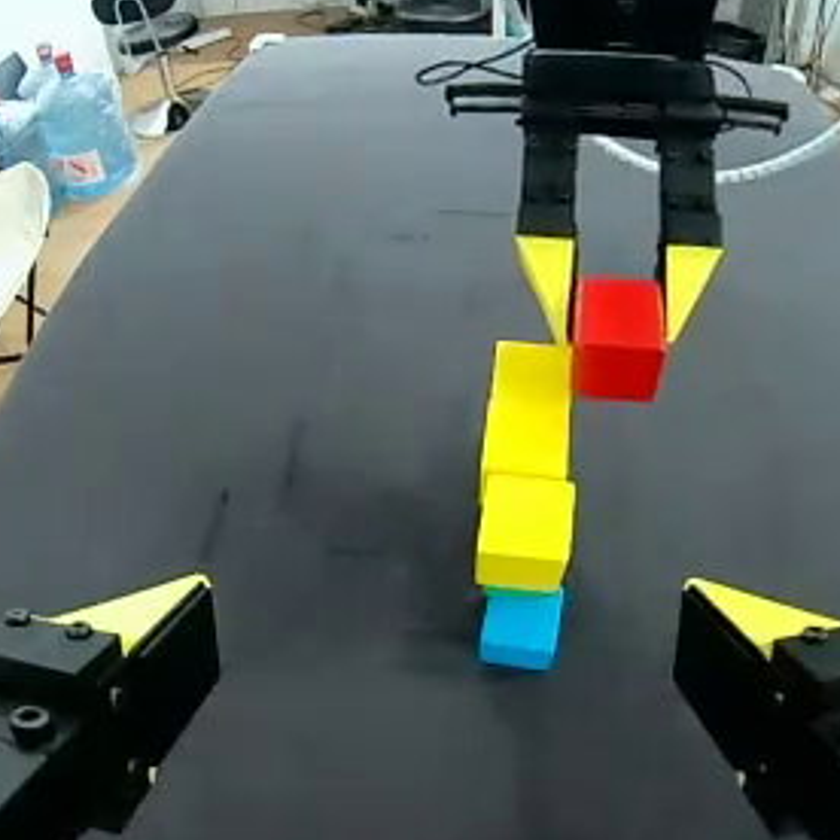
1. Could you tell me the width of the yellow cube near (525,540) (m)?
Probably around 0.030 m.
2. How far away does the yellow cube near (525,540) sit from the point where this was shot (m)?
The depth is 0.204 m.
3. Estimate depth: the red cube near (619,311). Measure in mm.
Somewhere near 210 mm.
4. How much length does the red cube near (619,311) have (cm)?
Probably 4.2 cm.
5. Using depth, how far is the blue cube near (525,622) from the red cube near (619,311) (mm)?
Estimated: 127 mm.
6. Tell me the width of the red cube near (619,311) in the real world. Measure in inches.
About 1.2 in across.
